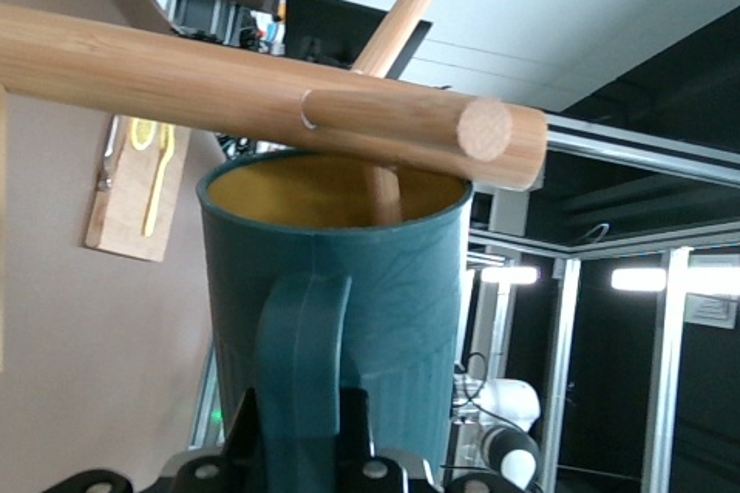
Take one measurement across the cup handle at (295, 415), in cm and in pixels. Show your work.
Physical size ~ 1.7 cm
Opposite edges: (258, 413), (339, 418)
Size in pixels = sqrt((339 - 258)**2 + (418 - 413)**2) = 81 px
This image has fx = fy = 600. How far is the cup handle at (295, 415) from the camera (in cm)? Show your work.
Depth = focal length * physical size / size in pixels = 600 * 1.7 / 81 = 12.6 cm
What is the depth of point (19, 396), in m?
0.55
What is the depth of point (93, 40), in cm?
16.2
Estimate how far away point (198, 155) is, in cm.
114.6
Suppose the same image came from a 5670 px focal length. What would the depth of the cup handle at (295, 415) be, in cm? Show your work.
Depth = focal length * physical size / size in pixels = 5670 * 1.7 / 81 = 119.0 cm
